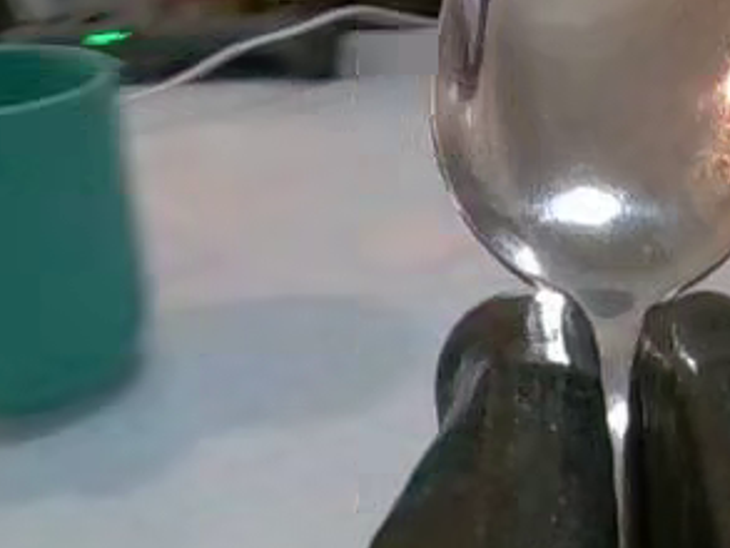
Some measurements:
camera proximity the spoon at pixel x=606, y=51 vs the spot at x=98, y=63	The spoon at pixel x=606, y=51
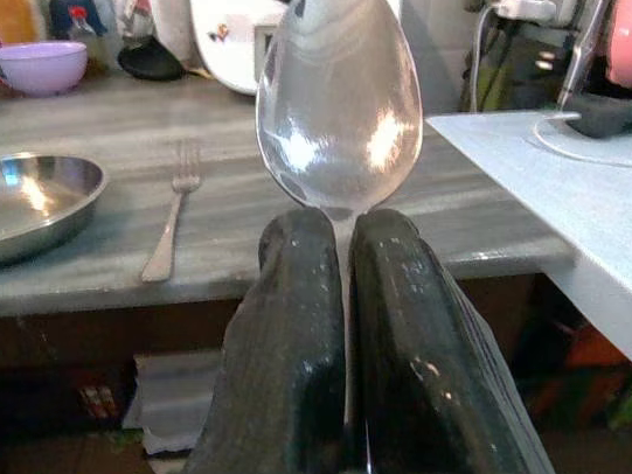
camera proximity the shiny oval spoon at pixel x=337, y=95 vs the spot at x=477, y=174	The shiny oval spoon at pixel x=337, y=95
